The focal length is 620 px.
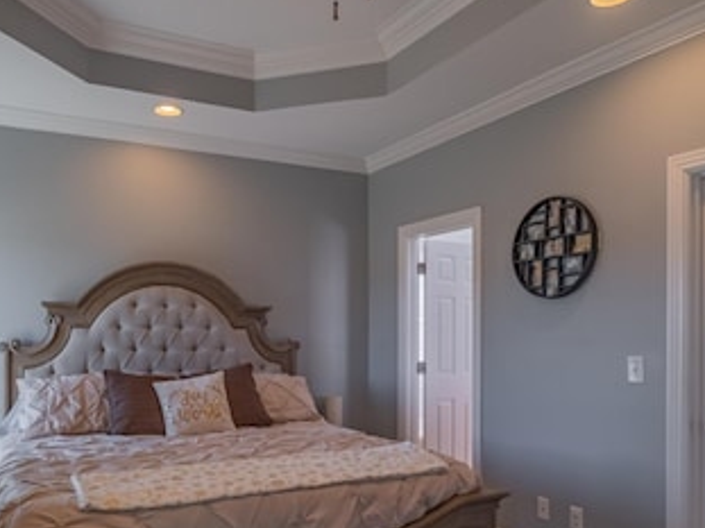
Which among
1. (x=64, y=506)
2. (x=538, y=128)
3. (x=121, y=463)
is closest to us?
(x=64, y=506)

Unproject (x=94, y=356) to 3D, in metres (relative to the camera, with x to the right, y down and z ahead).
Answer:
(-1.60, 0.58, 3.68)

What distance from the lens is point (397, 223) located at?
462 cm

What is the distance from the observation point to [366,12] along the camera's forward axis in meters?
3.27

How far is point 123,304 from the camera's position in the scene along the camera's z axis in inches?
150

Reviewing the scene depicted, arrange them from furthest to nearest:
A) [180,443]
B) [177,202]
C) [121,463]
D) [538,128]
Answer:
[177,202] > [538,128] > [180,443] > [121,463]

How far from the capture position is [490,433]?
12.0 feet

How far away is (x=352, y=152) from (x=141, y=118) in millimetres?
1540

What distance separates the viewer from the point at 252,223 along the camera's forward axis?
14.6ft

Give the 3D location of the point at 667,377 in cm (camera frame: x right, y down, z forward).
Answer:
(138, 51, 281)

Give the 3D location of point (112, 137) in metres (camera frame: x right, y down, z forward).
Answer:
(-1.55, -0.80, 4.01)

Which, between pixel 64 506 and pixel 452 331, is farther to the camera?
pixel 452 331

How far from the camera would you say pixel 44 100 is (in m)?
3.56

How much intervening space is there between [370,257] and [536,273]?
1664 millimetres

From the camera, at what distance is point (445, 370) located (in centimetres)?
480

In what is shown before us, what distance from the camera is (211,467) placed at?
7.63 feet

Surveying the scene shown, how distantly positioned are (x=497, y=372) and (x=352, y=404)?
139 cm

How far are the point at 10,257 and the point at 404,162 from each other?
2696 millimetres

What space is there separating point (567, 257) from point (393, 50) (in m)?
1.44

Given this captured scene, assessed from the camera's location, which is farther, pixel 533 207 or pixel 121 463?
pixel 533 207

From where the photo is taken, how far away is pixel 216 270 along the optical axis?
429cm

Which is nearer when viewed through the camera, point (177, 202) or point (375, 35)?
point (375, 35)

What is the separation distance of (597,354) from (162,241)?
273cm
